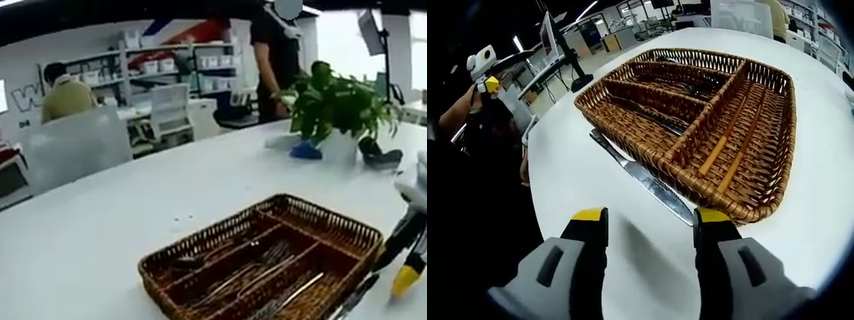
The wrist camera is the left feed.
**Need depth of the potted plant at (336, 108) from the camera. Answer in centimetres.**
It's about 78 centimetres away.

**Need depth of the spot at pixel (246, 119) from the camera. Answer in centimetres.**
It's about 201 centimetres away.

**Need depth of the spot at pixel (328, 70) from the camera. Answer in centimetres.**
It's about 90 centimetres away.

